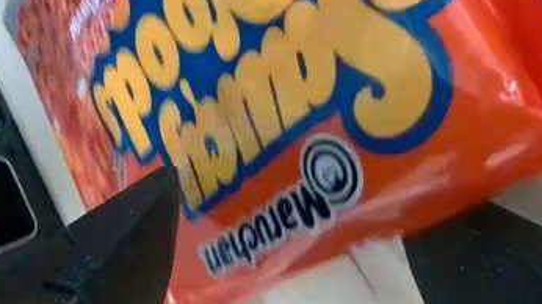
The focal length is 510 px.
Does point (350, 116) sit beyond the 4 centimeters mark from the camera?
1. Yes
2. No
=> 1. Yes
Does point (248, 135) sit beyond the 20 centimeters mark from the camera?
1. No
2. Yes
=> 1. No
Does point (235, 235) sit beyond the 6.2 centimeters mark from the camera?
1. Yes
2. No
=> 1. Yes
